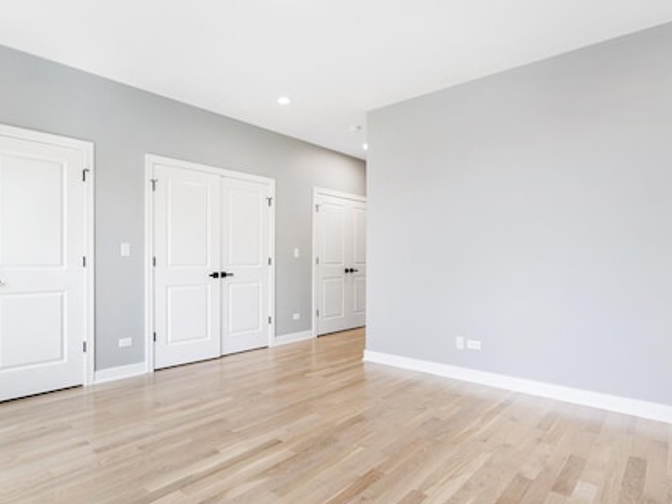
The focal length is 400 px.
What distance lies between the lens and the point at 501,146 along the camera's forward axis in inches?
147

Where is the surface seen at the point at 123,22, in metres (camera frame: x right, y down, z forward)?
(-1.54, -1.64, 2.82)

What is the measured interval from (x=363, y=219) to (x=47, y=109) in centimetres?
458

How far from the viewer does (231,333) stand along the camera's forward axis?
4747 mm

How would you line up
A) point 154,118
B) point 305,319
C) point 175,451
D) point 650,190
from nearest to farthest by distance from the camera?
point 175,451, point 650,190, point 154,118, point 305,319

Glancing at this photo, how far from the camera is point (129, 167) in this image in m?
3.85

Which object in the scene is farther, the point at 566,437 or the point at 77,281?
the point at 77,281

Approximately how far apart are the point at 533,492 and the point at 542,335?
173 centimetres

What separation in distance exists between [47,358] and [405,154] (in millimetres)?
3899

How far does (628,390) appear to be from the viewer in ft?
10.2

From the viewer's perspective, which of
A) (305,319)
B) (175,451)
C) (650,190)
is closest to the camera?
(175,451)

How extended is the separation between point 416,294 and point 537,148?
1.72 m

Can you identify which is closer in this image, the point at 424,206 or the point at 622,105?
the point at 622,105

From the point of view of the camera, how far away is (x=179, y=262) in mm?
4261

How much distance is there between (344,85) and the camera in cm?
395

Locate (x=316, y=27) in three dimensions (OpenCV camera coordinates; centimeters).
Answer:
(-16, -164, 296)

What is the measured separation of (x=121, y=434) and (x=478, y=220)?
133 inches

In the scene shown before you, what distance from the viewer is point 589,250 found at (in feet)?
10.8

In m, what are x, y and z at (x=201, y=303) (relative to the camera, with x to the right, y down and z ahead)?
(-1.54, 0.59, 4.44)

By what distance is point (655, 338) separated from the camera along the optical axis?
3033 mm

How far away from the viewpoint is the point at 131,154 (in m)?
3.86

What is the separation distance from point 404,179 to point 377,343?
180 cm
